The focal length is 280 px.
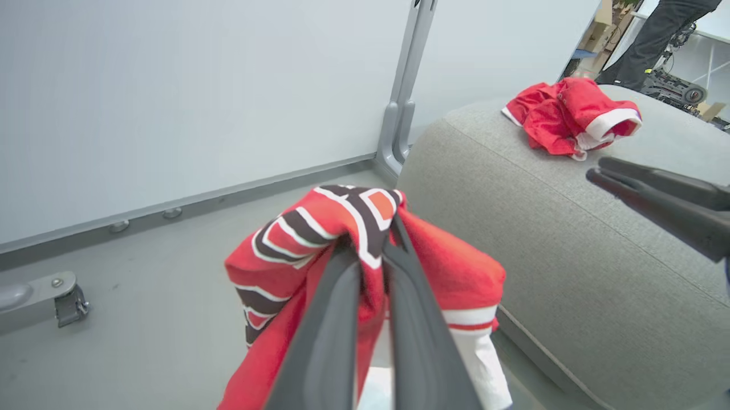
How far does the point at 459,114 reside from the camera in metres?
0.521

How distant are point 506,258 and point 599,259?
11.9cm

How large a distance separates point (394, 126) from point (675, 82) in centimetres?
265.8

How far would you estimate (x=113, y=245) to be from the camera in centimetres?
54.4

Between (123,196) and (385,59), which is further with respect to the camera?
(385,59)

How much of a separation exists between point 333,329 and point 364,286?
20 millimetres

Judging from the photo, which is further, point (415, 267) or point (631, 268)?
point (631, 268)

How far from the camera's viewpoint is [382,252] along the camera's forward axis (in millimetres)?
81

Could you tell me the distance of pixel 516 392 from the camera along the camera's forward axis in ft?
1.557

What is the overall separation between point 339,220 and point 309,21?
1.793ft

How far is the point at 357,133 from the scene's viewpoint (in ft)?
2.491

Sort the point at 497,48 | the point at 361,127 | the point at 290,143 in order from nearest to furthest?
the point at 290,143 → the point at 361,127 → the point at 497,48

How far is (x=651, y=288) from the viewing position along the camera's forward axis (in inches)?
12.31

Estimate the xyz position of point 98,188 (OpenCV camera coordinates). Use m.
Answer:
(-0.468, -0.011, 0.464)

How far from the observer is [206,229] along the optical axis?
61.6cm

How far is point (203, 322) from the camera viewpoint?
1.544 ft

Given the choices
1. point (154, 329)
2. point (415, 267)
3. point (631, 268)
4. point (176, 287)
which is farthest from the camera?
point (176, 287)

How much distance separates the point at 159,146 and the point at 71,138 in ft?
0.388

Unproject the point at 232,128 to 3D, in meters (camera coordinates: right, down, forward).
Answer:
(-0.266, -0.132, 0.545)

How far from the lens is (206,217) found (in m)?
0.641

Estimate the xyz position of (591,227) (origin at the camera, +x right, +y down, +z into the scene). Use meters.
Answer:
(0.292, 0.043, 0.354)

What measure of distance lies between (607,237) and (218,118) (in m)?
0.640
